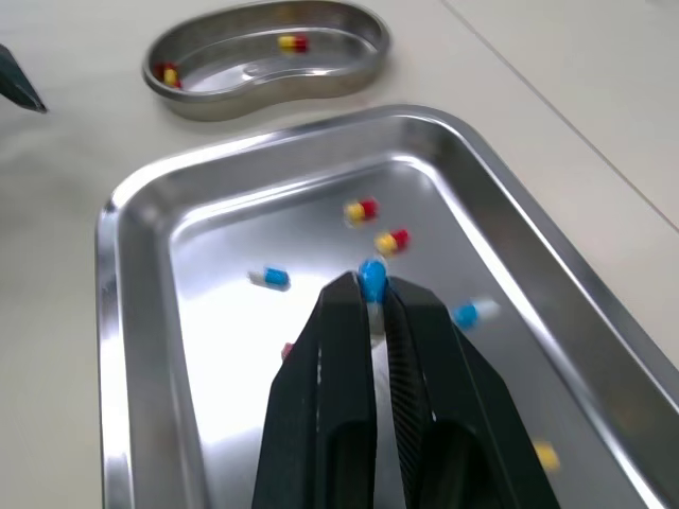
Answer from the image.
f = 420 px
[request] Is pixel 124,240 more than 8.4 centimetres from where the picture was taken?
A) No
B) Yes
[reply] B
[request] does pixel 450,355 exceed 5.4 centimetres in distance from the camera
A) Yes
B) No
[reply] A
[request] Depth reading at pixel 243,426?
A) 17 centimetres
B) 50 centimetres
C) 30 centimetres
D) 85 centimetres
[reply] A
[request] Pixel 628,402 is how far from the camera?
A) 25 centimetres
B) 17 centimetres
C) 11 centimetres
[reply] B
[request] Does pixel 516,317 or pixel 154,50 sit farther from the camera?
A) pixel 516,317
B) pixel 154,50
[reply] B
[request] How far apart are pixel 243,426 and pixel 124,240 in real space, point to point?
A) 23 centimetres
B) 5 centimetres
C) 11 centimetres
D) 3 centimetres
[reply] C
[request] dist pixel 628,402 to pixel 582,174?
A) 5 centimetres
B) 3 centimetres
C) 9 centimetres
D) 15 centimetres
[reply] D
